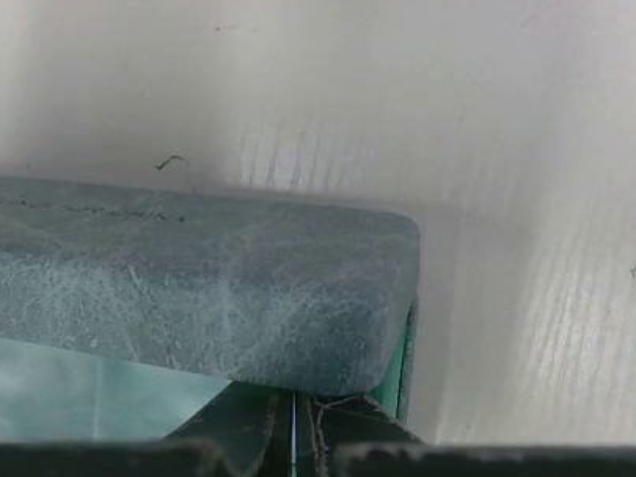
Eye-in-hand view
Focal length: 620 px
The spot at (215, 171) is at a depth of 7.2 inches.
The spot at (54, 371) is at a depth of 7.3 inches.
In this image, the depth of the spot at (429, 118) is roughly 6.5 inches.
